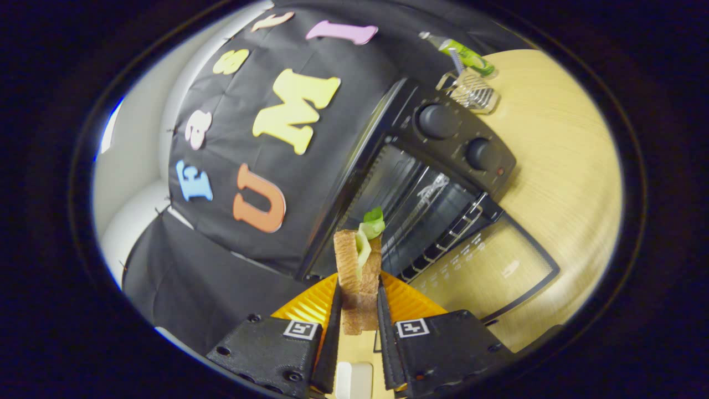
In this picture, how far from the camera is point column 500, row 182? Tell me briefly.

Somewhere near 15.1 centimeters.

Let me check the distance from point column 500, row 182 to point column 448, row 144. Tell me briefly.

Close to 8.7 centimeters.

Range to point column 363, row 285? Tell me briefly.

Close to 11.5 centimeters.

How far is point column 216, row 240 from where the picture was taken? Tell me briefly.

Roughly 84.1 centimeters.

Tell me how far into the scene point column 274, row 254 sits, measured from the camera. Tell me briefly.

Close to 81.9 centimeters.

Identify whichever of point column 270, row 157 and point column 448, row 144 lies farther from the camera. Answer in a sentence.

That would be point column 270, row 157.

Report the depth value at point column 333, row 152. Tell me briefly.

Estimated at 56.1 centimeters.

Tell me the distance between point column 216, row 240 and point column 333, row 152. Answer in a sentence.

They're about 94.3 centimeters apart.

